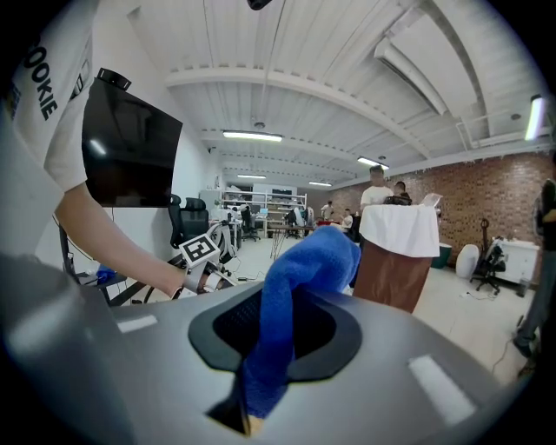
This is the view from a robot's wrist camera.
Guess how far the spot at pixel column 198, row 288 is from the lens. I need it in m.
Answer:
0.19
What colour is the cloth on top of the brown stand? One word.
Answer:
White.
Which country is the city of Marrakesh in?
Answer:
Morocco.
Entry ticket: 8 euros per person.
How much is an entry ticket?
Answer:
An entry ticket costs 8 euros.
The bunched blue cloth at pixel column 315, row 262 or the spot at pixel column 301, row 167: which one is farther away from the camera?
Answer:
spot at pixel column 301, row 167
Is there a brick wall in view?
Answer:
Yes, on the right.
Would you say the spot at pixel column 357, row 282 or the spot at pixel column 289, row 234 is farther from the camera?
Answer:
spot at pixel column 289, row 234
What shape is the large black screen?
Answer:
Rectangular.
